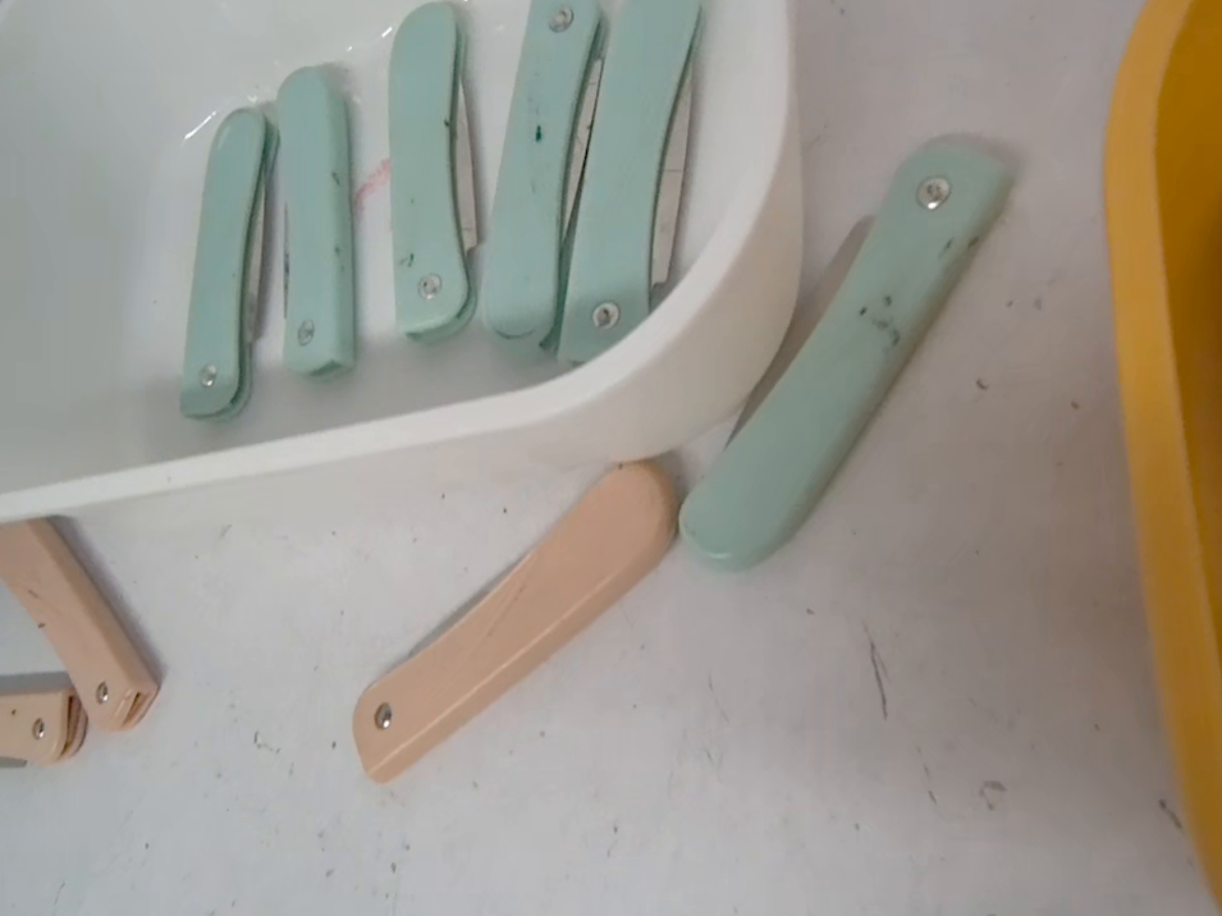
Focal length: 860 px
> What's the minimum gripper opening that fits around the loose mint-green knife near (849,360)? Roughly is fine. Spell it out.
Twenty millimetres
> Estimate how far from the lens the loose mint-green knife near (849,360) is. Roughly is fine. Spell it out.
One hundred eighty-two millimetres
